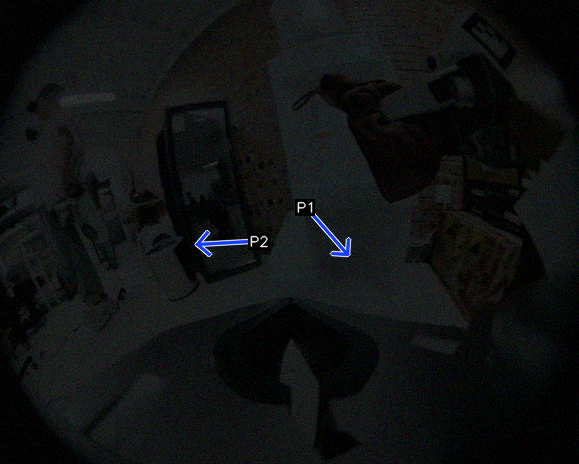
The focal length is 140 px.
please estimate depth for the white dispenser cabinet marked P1 0.39 m
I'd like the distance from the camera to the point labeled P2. 0.67 m
